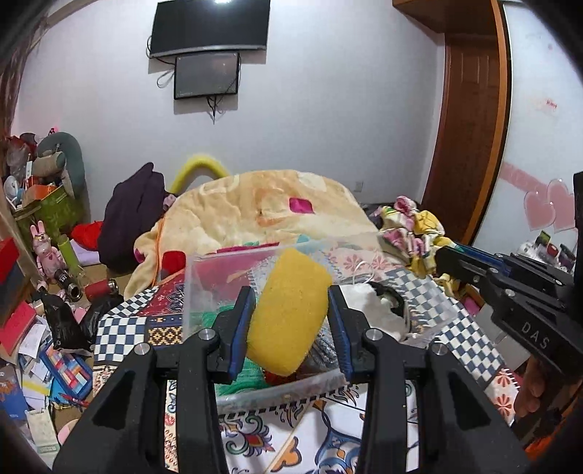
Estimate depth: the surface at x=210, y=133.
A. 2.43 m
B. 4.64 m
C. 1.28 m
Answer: C. 1.28 m
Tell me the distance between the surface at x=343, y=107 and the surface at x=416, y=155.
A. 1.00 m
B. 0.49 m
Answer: A. 1.00 m
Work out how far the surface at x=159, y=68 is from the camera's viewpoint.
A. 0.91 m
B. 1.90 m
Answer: A. 0.91 m
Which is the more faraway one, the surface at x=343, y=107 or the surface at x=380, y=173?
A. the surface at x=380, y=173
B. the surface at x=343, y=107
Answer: A. the surface at x=380, y=173
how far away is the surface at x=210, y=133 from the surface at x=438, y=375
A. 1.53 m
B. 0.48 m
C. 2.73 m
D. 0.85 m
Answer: A. 1.53 m
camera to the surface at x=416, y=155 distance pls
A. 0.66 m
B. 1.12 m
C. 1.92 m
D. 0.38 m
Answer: C. 1.92 m
